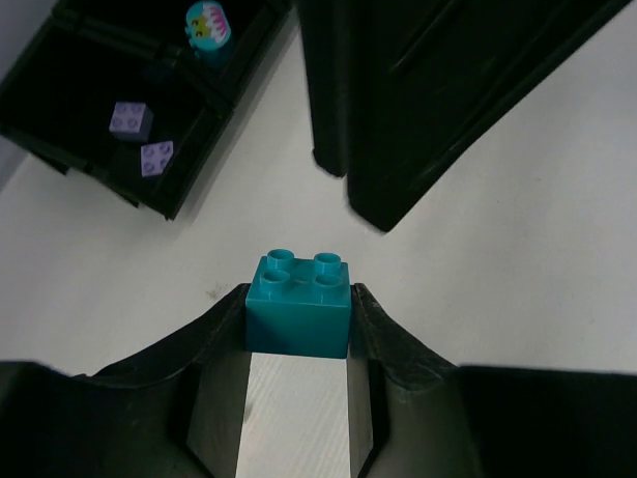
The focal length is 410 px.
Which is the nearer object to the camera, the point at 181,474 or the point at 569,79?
the point at 181,474

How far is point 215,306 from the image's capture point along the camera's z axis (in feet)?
0.385

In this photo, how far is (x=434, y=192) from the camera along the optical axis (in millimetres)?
369

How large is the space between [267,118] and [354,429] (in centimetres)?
34.9

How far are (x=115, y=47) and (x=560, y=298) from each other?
1.422 ft

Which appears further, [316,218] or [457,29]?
[316,218]

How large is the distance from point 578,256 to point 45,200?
19.80 inches

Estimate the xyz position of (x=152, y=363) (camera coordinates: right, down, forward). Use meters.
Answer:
(-0.032, 0.024, 0.076)

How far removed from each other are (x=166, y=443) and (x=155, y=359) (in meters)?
0.020

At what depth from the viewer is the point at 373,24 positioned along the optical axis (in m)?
0.080

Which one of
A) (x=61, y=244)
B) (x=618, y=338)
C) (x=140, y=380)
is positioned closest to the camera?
(x=140, y=380)

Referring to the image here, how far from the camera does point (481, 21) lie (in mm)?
82

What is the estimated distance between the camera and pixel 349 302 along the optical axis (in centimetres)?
12.1

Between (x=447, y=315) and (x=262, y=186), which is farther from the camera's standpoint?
(x=262, y=186)

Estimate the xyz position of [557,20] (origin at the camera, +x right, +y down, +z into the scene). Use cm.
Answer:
(4.7, -4.3, 8.1)

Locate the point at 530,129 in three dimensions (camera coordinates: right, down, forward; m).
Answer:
(0.197, -0.102, 0.378)

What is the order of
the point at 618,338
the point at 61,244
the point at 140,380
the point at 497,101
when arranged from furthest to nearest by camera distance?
1. the point at 61,244
2. the point at 618,338
3. the point at 497,101
4. the point at 140,380

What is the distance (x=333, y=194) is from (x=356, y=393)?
0.286m

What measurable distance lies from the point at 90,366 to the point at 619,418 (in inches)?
15.86

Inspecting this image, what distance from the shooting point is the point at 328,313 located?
119mm

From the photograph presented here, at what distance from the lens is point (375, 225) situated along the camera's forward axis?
0.320 feet

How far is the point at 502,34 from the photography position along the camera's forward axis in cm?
8.3

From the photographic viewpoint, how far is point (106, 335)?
1.170 feet
